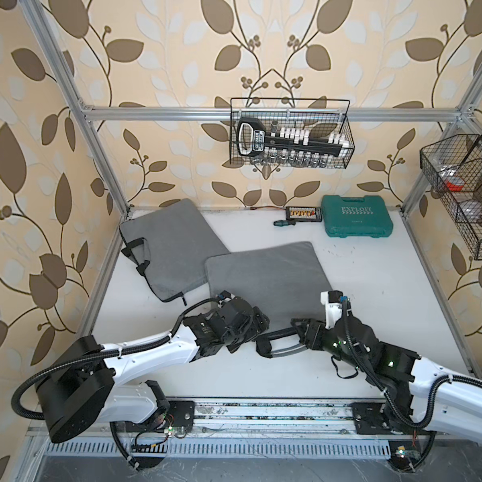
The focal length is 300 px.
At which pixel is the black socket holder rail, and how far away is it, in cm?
(253, 137), 85.8 cm
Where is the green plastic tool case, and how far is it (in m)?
(344, 216), 1.142 m
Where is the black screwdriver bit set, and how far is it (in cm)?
(310, 214), 119.0 cm
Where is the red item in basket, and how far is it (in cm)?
(455, 183), 82.5 cm
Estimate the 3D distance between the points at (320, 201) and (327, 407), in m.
0.753
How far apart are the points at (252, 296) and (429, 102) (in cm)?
82.3
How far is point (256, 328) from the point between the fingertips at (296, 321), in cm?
11.6
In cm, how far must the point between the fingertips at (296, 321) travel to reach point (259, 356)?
16.8
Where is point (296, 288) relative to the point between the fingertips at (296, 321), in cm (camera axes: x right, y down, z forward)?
2.7, -5.9, 16.9
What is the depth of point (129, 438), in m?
0.729
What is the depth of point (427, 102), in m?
0.925
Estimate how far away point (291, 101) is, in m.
0.925
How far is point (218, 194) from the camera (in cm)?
121.5
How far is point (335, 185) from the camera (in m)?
1.185
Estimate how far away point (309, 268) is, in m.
1.015
